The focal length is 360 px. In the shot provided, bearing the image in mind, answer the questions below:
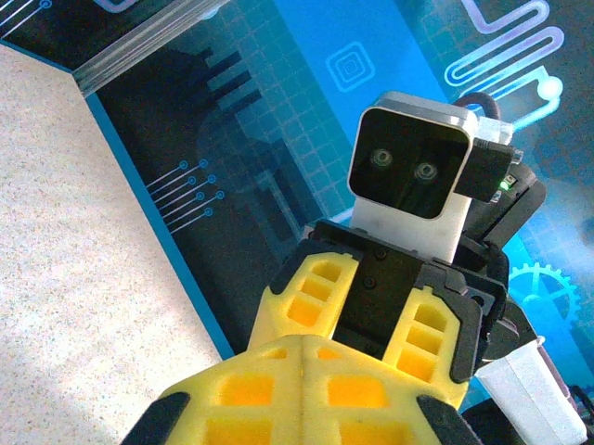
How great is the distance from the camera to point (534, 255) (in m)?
0.67

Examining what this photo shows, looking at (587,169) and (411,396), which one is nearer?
(411,396)

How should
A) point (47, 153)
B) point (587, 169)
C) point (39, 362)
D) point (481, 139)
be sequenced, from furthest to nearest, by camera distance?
point (587, 169) → point (47, 153) → point (39, 362) → point (481, 139)

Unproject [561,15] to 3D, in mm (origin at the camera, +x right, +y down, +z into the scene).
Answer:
(464, -364, 629)

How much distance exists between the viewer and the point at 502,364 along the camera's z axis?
0.28 metres

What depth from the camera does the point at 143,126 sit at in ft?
2.46

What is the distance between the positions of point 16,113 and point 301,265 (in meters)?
0.57

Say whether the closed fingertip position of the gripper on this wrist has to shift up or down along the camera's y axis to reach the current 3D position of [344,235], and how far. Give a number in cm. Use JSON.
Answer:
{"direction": "up", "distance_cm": 2.8}

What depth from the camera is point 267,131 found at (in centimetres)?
71.5

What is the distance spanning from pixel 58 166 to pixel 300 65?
0.45m

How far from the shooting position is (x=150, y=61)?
2.416 feet

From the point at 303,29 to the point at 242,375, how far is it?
2.422ft

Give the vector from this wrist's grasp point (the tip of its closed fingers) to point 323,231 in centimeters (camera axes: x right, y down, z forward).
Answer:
(1.1, -3.0, 7.6)

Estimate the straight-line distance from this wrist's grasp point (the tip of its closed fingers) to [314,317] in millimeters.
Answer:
33

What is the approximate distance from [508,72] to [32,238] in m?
0.79

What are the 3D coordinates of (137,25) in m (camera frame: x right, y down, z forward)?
(-0.311, -0.385, 0.700)

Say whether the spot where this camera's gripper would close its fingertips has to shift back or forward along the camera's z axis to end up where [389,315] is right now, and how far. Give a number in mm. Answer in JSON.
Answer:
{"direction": "forward", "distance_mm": 72}

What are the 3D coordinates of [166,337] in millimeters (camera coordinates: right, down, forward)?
(-207, 184, 571)

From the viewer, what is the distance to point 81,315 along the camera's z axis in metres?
0.44

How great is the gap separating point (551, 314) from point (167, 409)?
2.647 feet

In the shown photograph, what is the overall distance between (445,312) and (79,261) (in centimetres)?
49.6

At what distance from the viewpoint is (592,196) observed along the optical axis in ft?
2.12

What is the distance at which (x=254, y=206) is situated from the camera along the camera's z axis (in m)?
0.73

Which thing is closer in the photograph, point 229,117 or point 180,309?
point 180,309

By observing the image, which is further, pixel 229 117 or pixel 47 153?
pixel 229 117

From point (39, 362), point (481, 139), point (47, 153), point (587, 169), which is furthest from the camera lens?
point (587, 169)

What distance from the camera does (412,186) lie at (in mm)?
152
